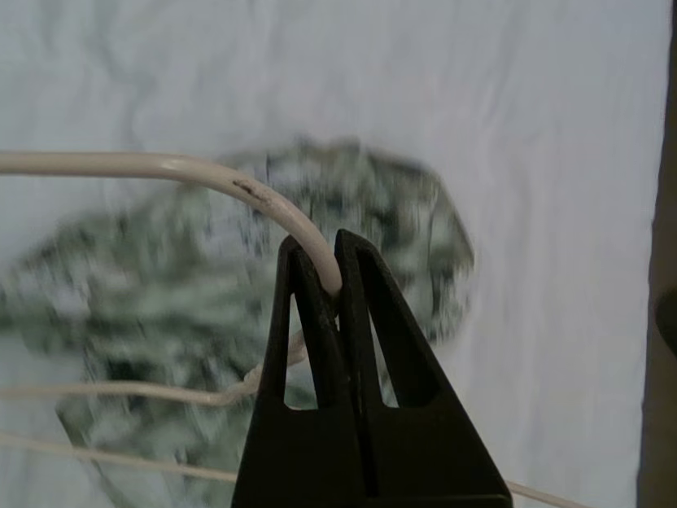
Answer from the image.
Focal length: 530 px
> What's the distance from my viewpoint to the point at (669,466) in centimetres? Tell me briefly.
Roughly 111.2cm.
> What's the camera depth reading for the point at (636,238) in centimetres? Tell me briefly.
58.3cm, roughly.
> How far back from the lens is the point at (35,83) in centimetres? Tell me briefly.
50.2cm or so.
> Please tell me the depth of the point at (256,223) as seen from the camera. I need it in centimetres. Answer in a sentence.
Its depth is about 45.2cm.
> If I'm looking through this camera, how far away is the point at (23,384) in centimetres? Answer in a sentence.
The depth is 42.5cm.
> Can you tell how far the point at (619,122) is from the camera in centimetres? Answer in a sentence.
It's roughly 61.8cm from the lens.
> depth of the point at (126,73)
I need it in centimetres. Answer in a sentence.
The camera is 52.4cm from the point at (126,73).
